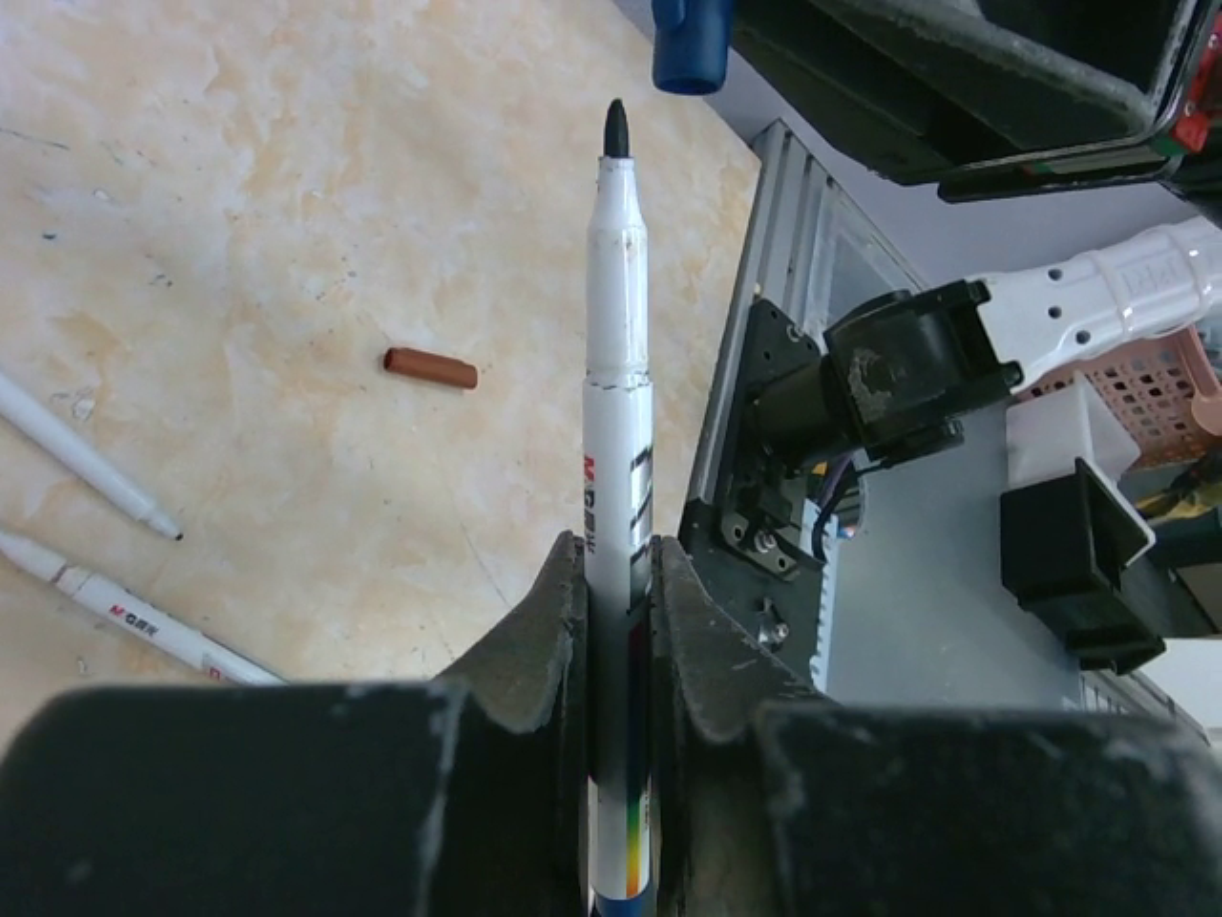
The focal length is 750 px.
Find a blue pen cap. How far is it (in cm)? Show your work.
Pixel: (694, 27)
Opposite edges: (655, 47), (728, 47)
Size in pixels = 728 - 655 = 73 px
True size ≈ 1.0 cm
Distance from the camera = focal length * true size / size in pixels = 750 * 1.0 / 73 = 10.3 cm
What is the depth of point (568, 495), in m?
0.377
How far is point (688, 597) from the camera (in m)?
0.109
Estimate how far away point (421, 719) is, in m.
0.037
